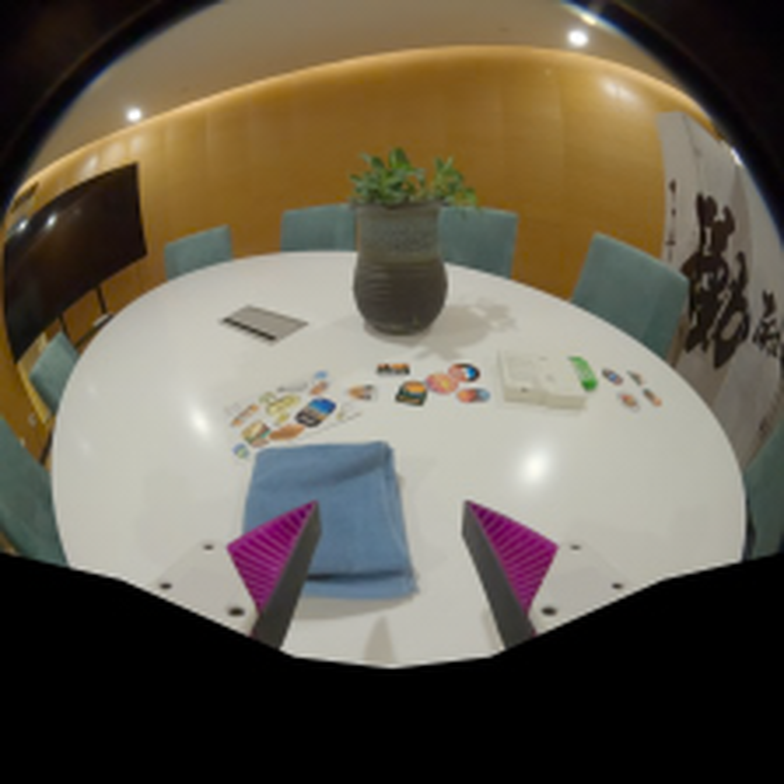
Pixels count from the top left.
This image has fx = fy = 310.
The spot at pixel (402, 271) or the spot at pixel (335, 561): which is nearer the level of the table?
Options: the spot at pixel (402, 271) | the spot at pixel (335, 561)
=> the spot at pixel (335, 561)
